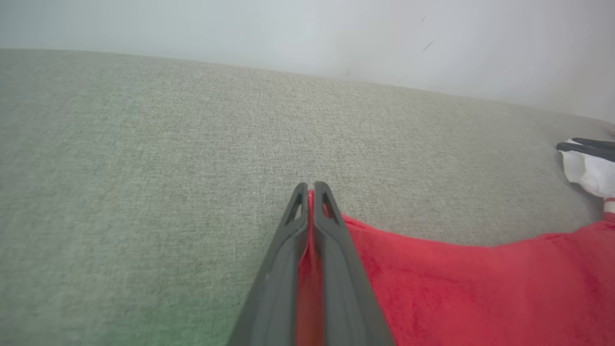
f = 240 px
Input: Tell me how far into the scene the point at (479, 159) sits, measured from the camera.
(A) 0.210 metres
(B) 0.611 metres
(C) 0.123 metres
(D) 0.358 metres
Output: (A)
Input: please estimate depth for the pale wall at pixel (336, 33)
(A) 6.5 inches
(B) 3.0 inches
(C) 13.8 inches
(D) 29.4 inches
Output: (C)
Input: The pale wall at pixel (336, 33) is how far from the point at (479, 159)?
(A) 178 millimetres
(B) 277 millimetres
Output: (B)
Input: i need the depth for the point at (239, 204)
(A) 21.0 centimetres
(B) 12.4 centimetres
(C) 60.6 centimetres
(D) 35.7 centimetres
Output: (B)
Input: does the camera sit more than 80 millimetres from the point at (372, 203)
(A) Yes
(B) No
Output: (A)
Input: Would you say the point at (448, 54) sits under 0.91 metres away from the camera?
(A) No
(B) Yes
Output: (B)
